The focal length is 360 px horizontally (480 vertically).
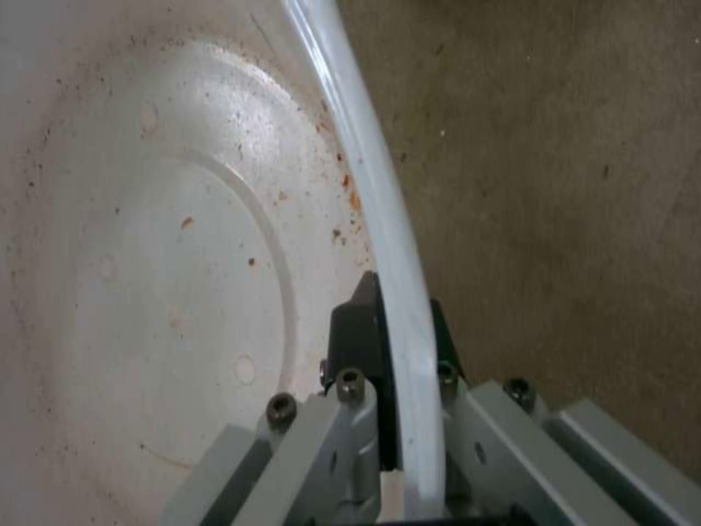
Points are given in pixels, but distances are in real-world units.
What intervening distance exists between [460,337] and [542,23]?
46.8 cm

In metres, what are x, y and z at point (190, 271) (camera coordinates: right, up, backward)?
(-0.080, -0.003, -0.176)

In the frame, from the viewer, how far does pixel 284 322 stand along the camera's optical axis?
174 millimetres

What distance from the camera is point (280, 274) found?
0.569 feet

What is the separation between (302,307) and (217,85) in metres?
0.087

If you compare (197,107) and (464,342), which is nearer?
(197,107)

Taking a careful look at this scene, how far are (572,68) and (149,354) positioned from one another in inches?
28.10

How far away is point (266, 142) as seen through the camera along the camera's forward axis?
0.167 meters

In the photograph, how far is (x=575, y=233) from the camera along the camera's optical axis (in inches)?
25.36

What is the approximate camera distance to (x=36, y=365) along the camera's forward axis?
0.173 m

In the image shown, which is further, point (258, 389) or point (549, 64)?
point (549, 64)

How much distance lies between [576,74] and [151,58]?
26.90 inches

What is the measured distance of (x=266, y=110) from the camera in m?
0.165

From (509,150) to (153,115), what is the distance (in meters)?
0.645

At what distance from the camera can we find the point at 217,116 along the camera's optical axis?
0.549 ft

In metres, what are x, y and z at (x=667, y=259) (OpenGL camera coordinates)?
(0.532, 0.005, -0.597)

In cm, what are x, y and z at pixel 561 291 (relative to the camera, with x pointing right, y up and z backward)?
(39.2, -3.9, -66.6)

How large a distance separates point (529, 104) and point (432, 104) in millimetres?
176

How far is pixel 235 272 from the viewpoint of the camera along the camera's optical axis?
0.175m

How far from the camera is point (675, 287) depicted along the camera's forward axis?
1.962 ft

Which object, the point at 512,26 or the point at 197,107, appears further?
the point at 512,26
